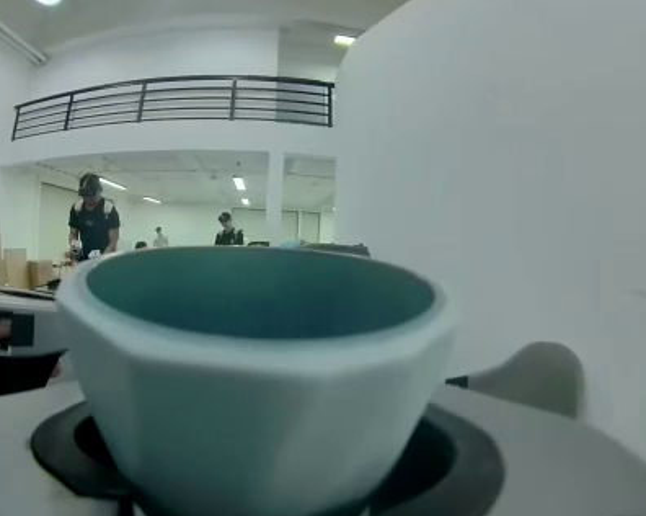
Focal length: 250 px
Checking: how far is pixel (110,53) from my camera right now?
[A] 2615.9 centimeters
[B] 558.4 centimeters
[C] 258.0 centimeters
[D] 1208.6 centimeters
[C]
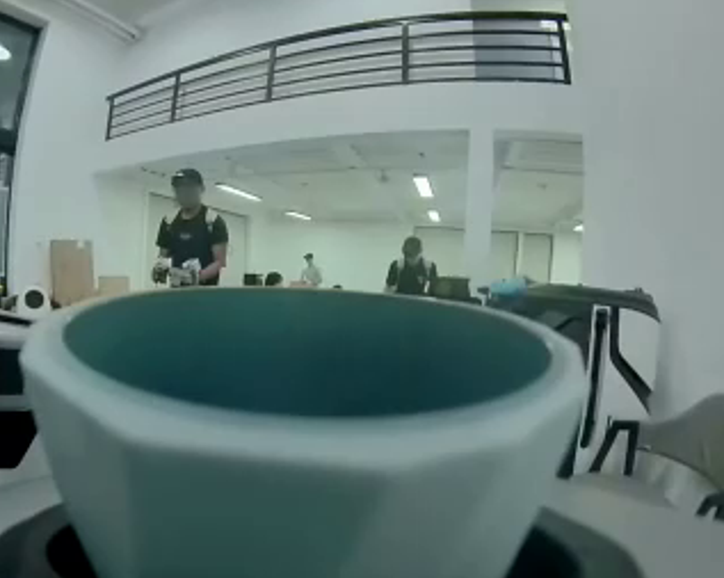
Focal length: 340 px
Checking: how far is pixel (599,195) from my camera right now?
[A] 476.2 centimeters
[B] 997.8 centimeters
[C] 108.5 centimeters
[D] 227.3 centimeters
[D]
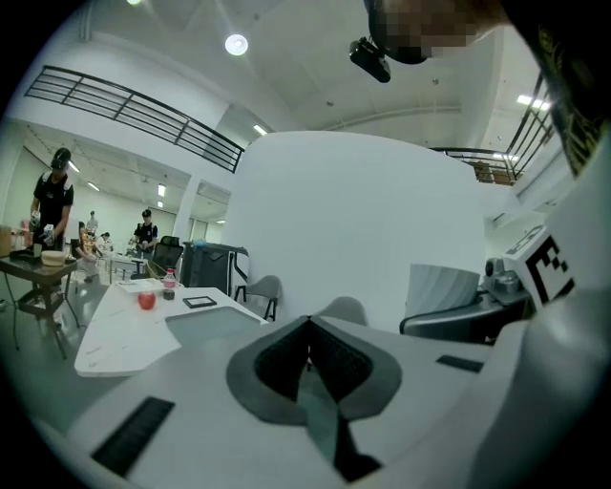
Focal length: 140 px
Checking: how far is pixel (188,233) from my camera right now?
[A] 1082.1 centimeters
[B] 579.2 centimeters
[B]
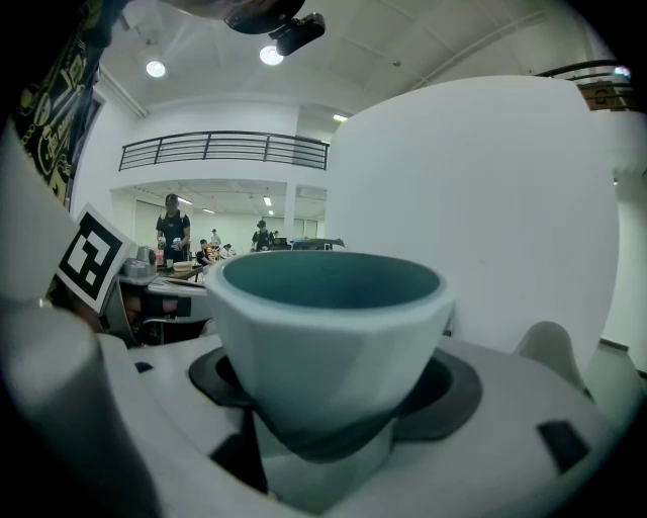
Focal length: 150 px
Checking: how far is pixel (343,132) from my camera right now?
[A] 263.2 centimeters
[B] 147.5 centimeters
[A]
